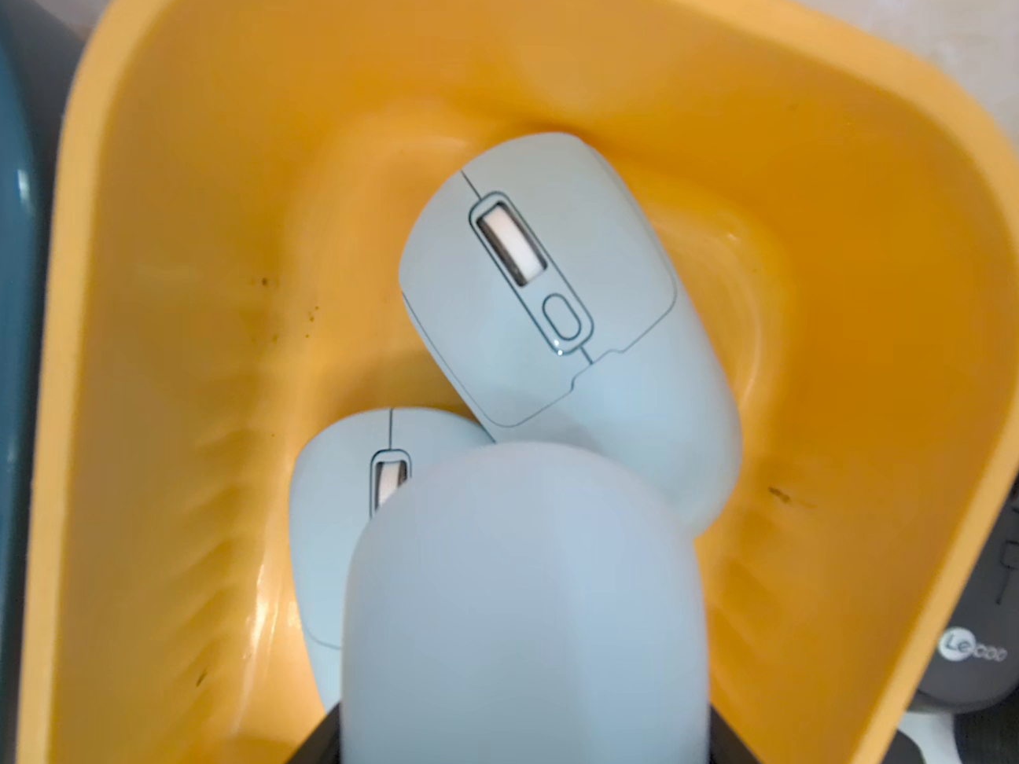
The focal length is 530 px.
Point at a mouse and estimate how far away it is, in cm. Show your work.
Location: (549, 305)
Edges: (474, 414), (683, 286)
Size in the image = √((683 − 474)² + (414 − 286)²) = 245 px
Actual size ≈ 5.2 cm
Distance = focal length × actual size / size in the image = 530 × 5.2 / 245 = 11.2 cm
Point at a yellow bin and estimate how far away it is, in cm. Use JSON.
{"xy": [276, 115], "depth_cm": 11.0}
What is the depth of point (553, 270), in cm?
11.0
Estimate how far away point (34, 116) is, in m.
0.08
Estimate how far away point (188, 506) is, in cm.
12.5
